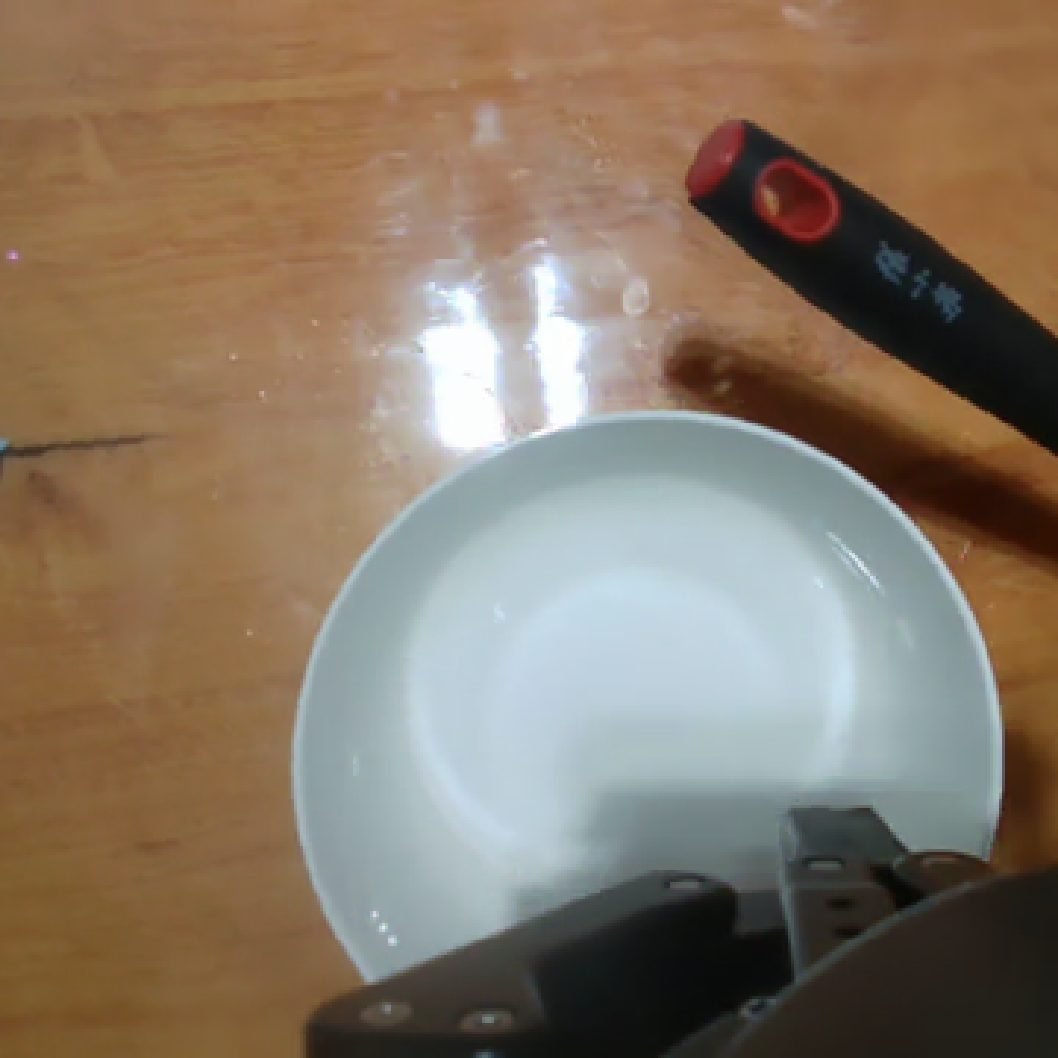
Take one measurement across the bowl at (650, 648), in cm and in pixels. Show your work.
True size ≈ 17.8 cm
Opposite edges: (295, 737), (963, 601)
Apparent size = √((963 − 295)² + (737 − 601)²) = 682 px
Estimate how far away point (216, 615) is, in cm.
42.0
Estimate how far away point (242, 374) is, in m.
0.419
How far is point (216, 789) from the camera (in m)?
0.420
